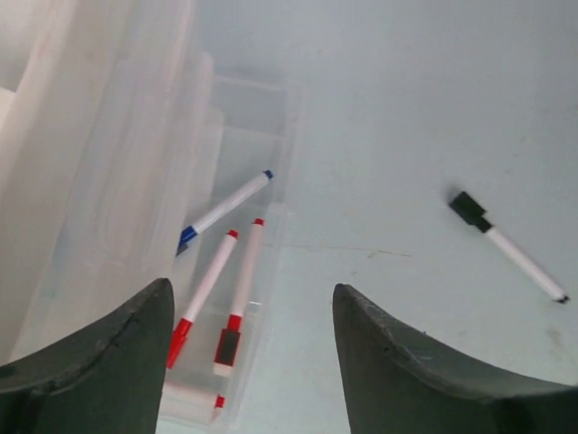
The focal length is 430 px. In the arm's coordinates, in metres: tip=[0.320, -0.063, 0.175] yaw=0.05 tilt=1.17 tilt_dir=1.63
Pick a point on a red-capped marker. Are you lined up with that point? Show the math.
Red-capped marker: at (230, 336)
Where the gripper would land if it went straight down: (261, 334)
Gap right in the image ≈ -0.020 m
Gap up in the image ≈ -0.002 m
Image right, in the arm's axes = (cos(yaw), sin(yaw)) = (cos(0.05), sin(0.05)) = (0.999, 0.050)
Image up, in the arm's axes = (-sin(yaw), cos(yaw)) = (-0.050, 0.999)
Move = gap right · image right + gap up · image up = -0.020 · (0.999, 0.050) + (-0.002) · (-0.050, 0.999) = (-0.020, -0.003) m
Target = tip + move = (0.320, -0.063) + (-0.020, -0.003) = (0.300, -0.066) m
Length of the move = √((-0.020)² + (-0.003)²) = 0.02022 m
Lined up (within 0.02 m)? 0.02022 ≥ 0.02, so no
